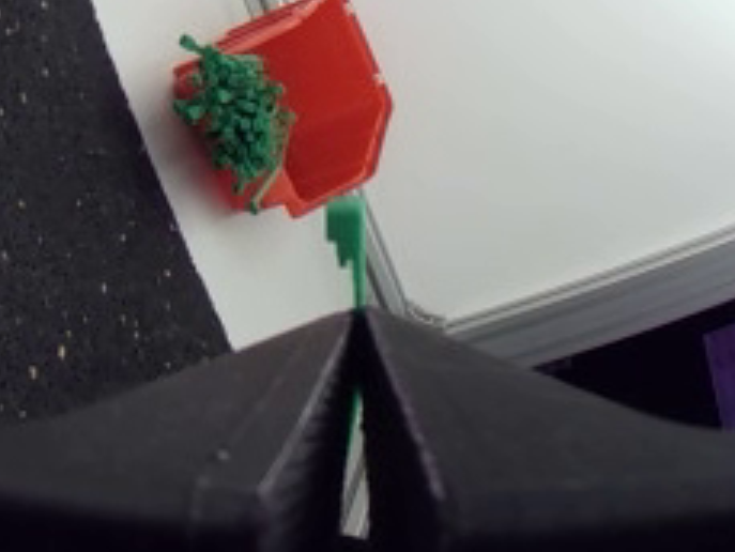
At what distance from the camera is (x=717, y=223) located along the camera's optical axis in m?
0.814

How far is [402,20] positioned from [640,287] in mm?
420

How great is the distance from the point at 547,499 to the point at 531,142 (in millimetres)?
814

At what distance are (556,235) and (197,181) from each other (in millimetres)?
465

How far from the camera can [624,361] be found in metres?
2.199

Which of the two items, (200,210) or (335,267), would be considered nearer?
(200,210)

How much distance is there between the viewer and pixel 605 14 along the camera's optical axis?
29.45 inches

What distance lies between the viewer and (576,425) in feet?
0.190

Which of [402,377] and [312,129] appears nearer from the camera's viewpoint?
[402,377]

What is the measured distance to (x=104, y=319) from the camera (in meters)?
0.390

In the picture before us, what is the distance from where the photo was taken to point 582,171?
82.0 centimetres

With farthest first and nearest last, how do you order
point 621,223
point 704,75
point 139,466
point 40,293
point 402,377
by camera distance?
point 621,223 → point 704,75 → point 40,293 → point 402,377 → point 139,466

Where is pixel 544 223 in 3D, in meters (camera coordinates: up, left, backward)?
(0.059, -0.210, -0.851)

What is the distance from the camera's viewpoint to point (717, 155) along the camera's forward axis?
78.4cm

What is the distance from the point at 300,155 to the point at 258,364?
61.5 centimetres

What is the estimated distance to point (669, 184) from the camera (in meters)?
0.807

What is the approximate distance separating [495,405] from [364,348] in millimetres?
39

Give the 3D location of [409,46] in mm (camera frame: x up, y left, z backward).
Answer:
(261, -49, -801)

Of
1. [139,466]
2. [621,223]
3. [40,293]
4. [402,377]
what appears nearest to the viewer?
[139,466]

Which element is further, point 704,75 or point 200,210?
point 704,75

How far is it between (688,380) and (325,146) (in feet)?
6.069

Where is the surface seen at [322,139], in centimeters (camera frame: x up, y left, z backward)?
(13.1, 4.4, -69.4)

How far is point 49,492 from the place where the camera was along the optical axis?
0.041m
